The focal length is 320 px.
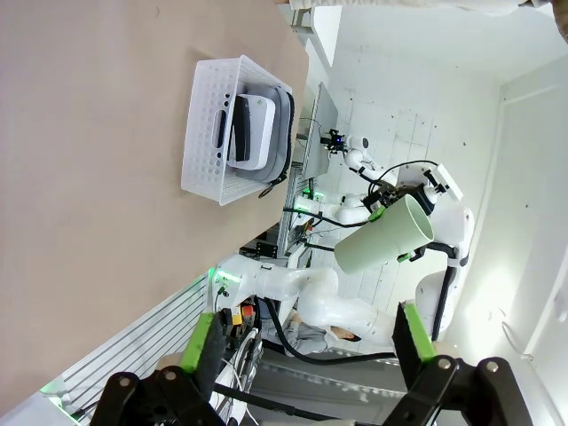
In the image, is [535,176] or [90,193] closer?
[90,193]

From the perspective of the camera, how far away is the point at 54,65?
197 millimetres

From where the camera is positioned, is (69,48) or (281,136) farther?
(281,136)

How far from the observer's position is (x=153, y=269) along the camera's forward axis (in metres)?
0.442

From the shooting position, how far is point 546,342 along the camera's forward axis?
1.640 meters

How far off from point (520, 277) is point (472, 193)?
1.232 metres

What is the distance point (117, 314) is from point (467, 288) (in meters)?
3.640

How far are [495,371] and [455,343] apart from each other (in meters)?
3.801

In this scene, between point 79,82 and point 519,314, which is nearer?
point 79,82

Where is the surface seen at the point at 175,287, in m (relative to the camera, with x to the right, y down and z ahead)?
(-0.196, 0.100, 0.517)

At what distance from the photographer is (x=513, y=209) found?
8.025 feet

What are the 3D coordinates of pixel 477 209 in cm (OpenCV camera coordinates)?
(205.6, -21.7, 312.6)

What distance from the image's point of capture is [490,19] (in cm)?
169.2

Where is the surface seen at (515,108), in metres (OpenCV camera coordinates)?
(2.233, -1.201, 2.482)

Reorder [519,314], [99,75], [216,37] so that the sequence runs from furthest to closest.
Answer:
[519,314] → [216,37] → [99,75]

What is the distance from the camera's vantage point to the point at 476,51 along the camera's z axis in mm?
2282

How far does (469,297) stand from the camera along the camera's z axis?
3095 millimetres

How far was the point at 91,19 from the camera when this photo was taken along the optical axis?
21.4cm

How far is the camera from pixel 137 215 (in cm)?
38.0

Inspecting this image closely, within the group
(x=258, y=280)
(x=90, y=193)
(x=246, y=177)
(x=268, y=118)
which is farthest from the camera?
(x=258, y=280)

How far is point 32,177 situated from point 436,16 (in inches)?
112.04

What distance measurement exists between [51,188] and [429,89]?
11.802 ft

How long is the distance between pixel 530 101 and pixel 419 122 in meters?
1.253
